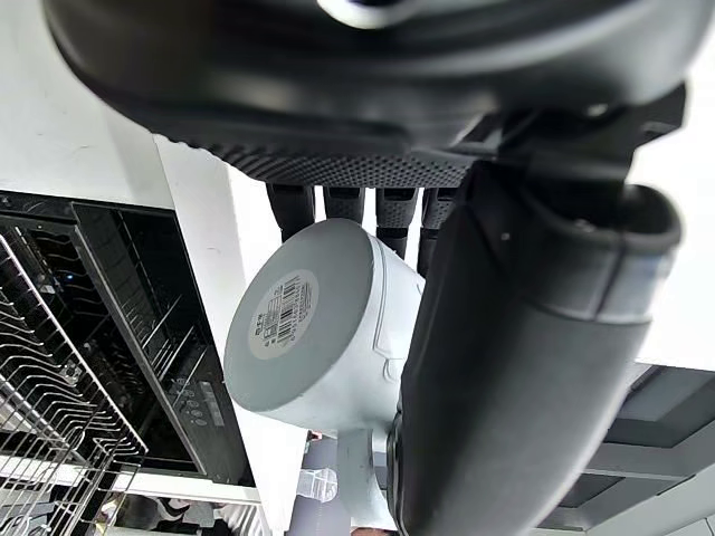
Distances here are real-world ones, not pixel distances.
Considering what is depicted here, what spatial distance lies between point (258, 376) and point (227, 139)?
0.073 m

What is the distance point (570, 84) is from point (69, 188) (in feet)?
1.054

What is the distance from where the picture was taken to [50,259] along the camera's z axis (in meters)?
0.319

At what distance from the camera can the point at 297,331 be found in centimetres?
10.1

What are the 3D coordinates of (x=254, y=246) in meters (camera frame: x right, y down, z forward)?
(-0.086, -0.028, 0.241)

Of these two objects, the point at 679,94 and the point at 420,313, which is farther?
the point at 420,313

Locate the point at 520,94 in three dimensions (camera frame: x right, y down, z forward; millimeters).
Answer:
(18, -24, 42)

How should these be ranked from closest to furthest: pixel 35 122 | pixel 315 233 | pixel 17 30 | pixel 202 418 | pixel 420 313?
pixel 420 313 < pixel 315 233 < pixel 17 30 < pixel 35 122 < pixel 202 418

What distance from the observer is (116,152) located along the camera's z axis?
0.221m

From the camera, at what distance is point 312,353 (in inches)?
3.69

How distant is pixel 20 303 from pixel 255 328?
1.324ft

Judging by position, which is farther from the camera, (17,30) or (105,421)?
(105,421)

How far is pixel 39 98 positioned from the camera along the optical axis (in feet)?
0.653

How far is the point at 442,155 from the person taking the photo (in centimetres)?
7.2

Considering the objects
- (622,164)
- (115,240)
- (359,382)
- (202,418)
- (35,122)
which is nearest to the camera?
(622,164)

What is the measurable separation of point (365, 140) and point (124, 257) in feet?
1.051

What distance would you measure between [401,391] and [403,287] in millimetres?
39

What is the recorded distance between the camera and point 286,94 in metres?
0.043

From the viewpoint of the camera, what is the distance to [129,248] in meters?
0.281

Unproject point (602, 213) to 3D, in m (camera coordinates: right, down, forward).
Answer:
(0.027, -0.008, 0.040)

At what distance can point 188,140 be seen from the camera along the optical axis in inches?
2.18

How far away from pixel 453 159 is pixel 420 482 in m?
0.068

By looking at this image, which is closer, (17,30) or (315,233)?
(315,233)
